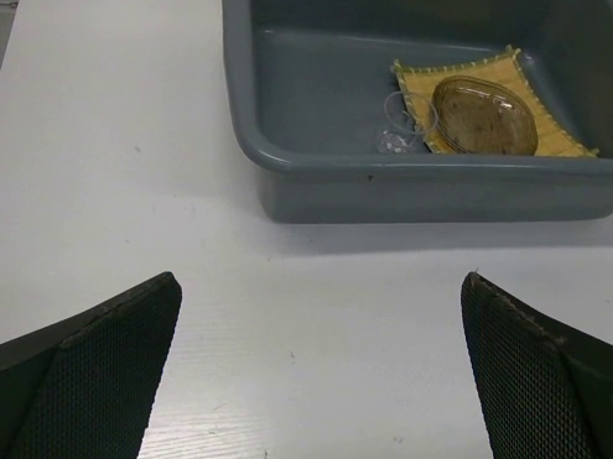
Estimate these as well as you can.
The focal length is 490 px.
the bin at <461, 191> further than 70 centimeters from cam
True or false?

False

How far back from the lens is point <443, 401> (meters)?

The estimated depth of point <443, 401> from the camera is 0.452 meters.

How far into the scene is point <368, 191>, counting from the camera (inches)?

Point <368, 191> is at a depth of 18.0 inches.

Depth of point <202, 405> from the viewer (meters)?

The z-distance from the camera to point <202, 405> is 0.421 meters.

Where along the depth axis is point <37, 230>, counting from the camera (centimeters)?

The z-distance from the camera to point <37, 230> is 47.9 centimeters.

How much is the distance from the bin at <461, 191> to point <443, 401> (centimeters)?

From the bin at <461, 191> to point <443, 401> it is 20.4 centimeters.

